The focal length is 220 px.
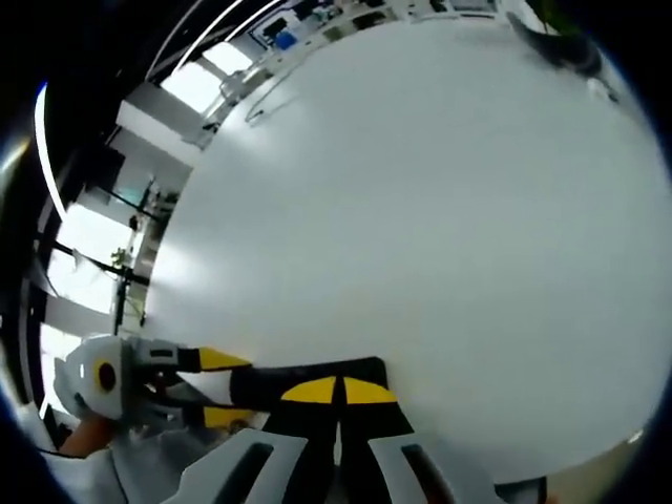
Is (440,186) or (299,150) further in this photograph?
(299,150)

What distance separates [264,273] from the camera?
212mm

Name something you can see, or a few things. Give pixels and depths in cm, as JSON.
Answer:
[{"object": "table", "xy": [420, 209], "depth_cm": 14.5}, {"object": "remote control", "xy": [261, 379], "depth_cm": 15.6}]

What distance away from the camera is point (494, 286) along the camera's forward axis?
0.105m

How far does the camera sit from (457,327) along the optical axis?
111 mm

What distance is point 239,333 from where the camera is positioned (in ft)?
0.677

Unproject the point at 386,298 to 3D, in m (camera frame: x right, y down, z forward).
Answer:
(0.032, 0.018, 0.140)

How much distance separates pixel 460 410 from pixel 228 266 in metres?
0.278

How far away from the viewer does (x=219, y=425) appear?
5.28 inches

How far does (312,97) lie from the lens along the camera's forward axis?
1.050ft

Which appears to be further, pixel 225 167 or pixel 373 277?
pixel 225 167

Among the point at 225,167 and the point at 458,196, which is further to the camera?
the point at 225,167

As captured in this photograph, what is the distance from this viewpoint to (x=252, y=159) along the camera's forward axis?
13.41 inches

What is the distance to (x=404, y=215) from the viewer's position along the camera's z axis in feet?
0.494

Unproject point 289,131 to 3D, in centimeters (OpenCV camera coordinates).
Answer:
(-7.8, -22.6, 30.1)

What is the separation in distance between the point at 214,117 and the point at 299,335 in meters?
3.869

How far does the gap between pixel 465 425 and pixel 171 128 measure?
4.724 meters

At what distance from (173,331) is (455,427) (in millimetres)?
430
